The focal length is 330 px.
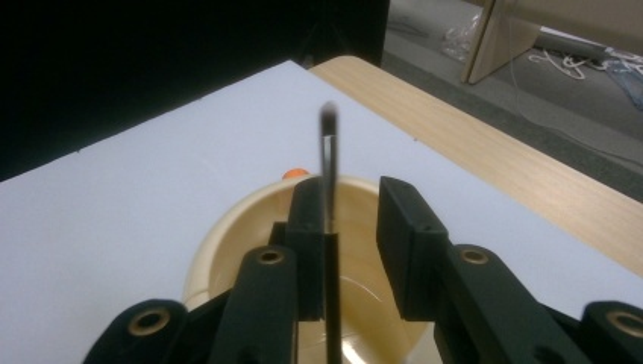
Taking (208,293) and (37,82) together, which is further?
(37,82)

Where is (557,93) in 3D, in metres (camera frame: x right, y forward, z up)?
(1.141, 1.569, 0.433)

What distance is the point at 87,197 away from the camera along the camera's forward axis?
0.871ft

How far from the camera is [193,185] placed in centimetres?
27.3

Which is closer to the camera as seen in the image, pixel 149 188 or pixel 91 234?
pixel 91 234

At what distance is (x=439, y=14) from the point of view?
85.03 inches

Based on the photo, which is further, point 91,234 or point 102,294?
point 91,234

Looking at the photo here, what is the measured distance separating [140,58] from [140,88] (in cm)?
5.6

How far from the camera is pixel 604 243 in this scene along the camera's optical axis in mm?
249

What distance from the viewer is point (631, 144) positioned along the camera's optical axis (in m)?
1.330

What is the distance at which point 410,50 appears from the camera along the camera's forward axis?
1854 mm

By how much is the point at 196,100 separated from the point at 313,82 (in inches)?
5.12

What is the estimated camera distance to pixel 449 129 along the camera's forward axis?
34.8 cm

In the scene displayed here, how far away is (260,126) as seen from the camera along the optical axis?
324 millimetres

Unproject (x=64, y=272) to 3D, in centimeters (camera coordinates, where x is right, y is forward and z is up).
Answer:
(-17.3, 22.1, -6.0)

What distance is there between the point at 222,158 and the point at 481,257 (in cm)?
25.9

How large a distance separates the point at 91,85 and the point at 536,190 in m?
0.666
